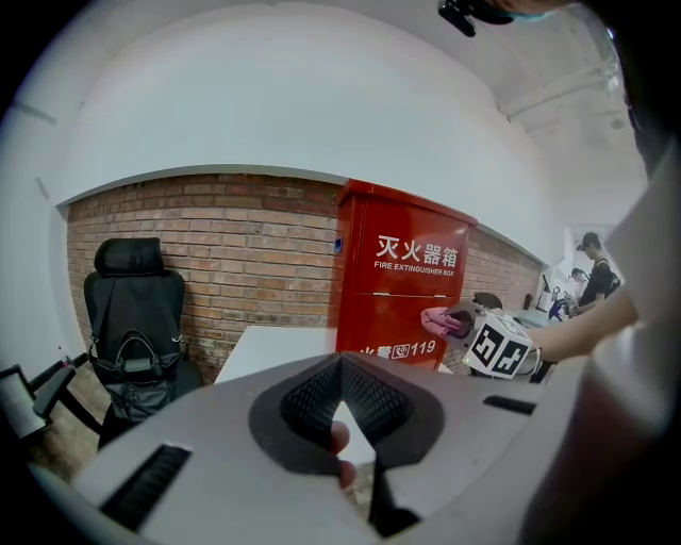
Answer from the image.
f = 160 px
> Give the depth of the spot at column 402, row 280 relative to the camera.
Depth: 334 millimeters.
> Are the camera and the spot at column 218, row 220 separated by more than 1300 millimeters? Yes or no?
no
> Camera-to-spot at column 230, row 153 range?
Somewhere near 462 millimeters.
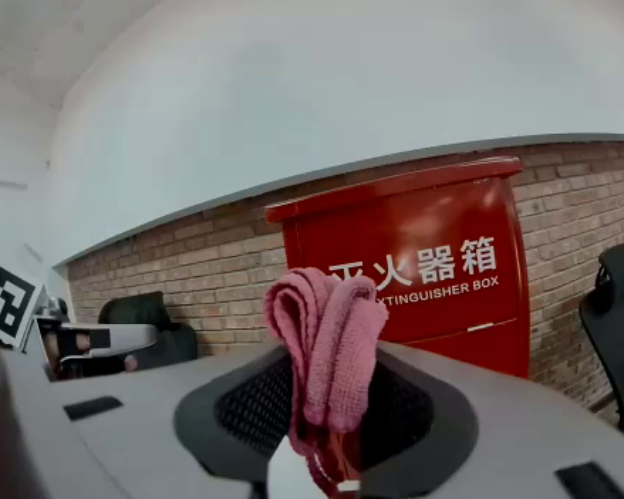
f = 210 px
> Give the depth of the spot at column 195, row 132 relative to the camera.
Depth: 709 millimeters.
> Are the camera and the spot at column 485, row 111 separated by more than 300 millimeters? Yes or no?
yes
> Camera-to-spot at column 449, row 168 range?
Somewhere near 227 millimeters.
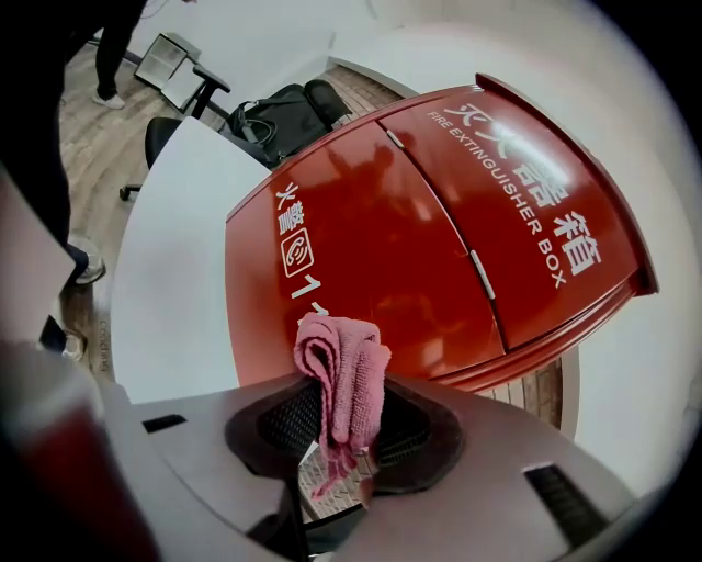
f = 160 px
> Give the depth of the spot at column 219, row 388 relative to the camera.
Depth: 181 millimeters.
> Are the camera and the spot at column 325, row 257 separated by more than 400 millimeters? Yes or no?
no
> Camera-to-spot at column 446, row 301 range?
Somewhere near 106 millimeters.
